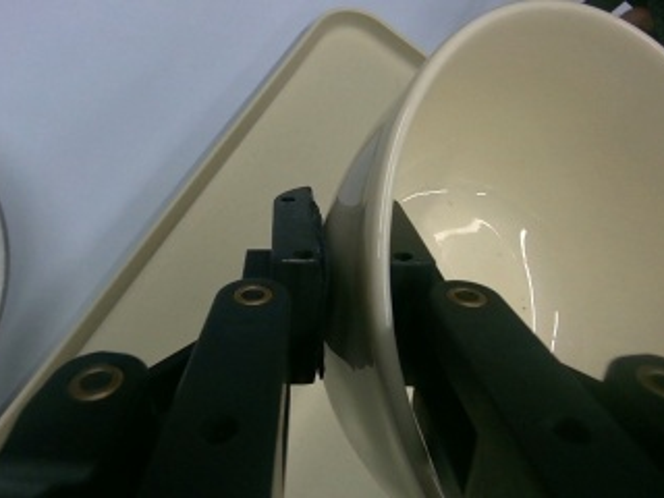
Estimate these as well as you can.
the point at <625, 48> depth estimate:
125 mm
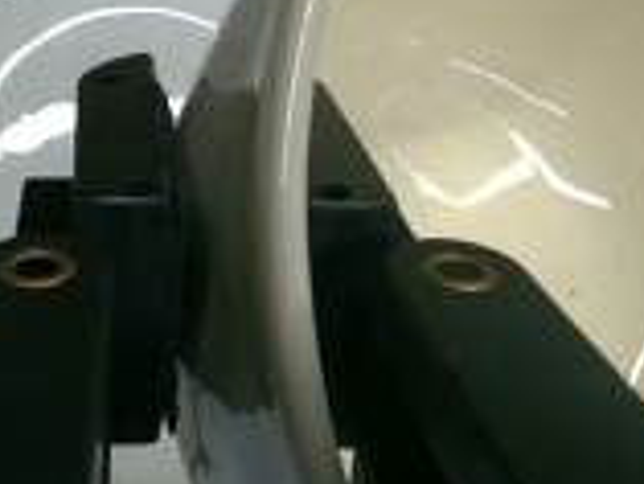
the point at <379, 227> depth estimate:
85 mm
